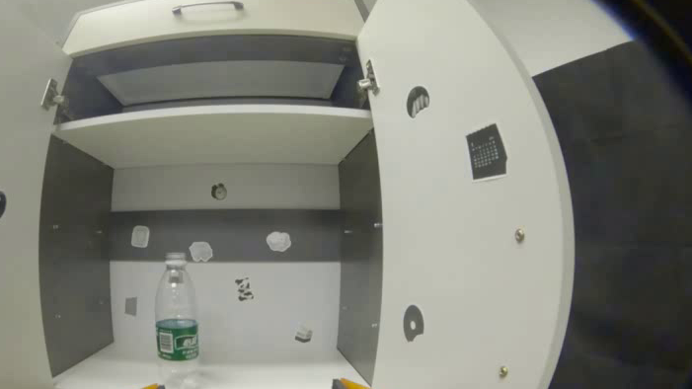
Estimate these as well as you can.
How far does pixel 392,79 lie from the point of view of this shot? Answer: The z-distance from the camera to pixel 392,79 is 38.1 cm.
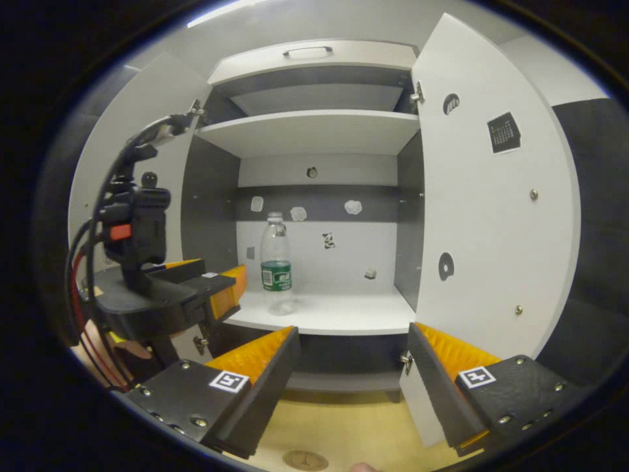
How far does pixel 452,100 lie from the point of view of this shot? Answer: The z-distance from the camera to pixel 452,100 is 17.6 cm.
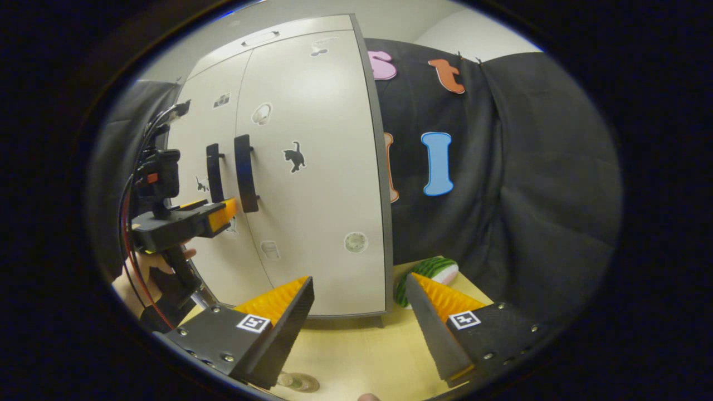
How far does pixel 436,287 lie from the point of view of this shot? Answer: The z-distance from the camera to pixel 436,287 is 11.1 cm.
